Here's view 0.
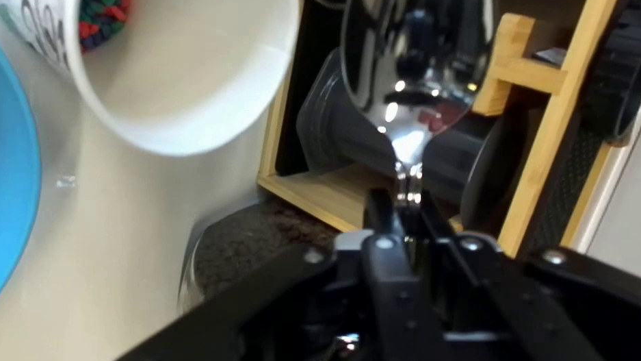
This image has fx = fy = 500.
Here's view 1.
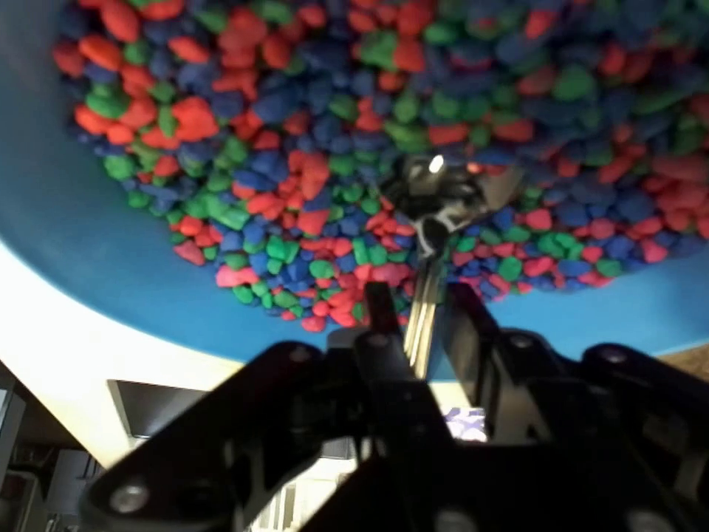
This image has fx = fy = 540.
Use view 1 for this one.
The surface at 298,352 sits 11.8 cm from the camera.
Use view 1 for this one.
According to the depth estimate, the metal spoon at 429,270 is 16.5 cm from the camera.
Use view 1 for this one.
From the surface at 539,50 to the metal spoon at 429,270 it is 7.8 cm.
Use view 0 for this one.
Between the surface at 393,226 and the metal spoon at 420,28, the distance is 5.6 cm.
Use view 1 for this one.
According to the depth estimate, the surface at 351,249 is 16.7 cm from the camera.
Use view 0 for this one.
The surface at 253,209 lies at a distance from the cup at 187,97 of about 17.3 cm.
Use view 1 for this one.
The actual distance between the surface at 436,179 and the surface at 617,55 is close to 5.0 cm.
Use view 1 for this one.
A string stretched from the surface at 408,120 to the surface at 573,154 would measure 3.8 cm.
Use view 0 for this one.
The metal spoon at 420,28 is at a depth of 14.1 cm.
